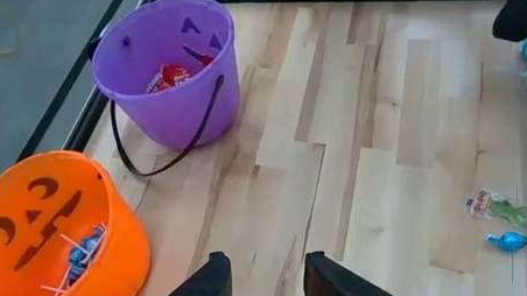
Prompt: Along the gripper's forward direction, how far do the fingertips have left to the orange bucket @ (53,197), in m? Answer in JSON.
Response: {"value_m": 0.336}

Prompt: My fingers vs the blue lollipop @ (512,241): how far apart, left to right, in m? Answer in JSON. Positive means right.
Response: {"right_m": 0.273}

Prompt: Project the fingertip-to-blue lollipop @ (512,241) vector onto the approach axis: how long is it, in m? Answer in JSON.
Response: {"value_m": 0.250}

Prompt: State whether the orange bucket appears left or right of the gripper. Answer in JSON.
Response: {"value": "left"}

